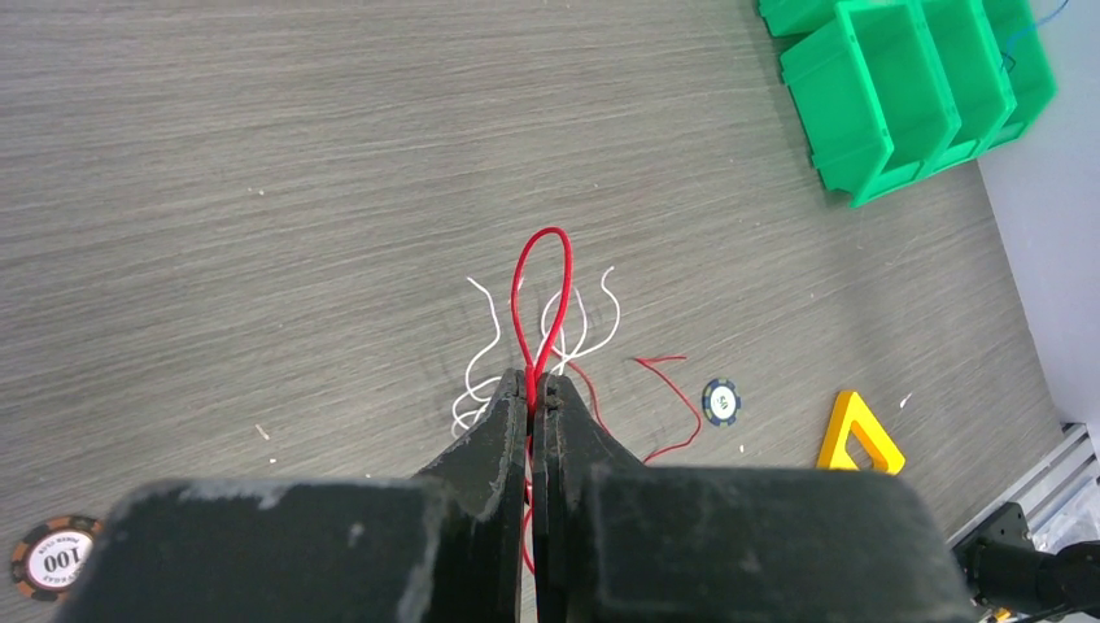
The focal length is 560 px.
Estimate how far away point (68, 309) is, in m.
0.295
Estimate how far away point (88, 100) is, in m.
0.311
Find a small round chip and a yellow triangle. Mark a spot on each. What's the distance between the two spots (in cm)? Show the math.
Small round chip: pixel (720, 392), depth ~ 47.6 cm
Yellow triangle: pixel (854, 418), depth ~ 52.6 cm
Offset across the image ~ 14.6 cm
Depth offset = 52.6 - 47.6 = 5.0 cm
Distance = sqrt(offset across the image**2 + depth offset**2) = sqrt(14.6**2 + 5.0**2) = 15.4 cm
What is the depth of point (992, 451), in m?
0.642
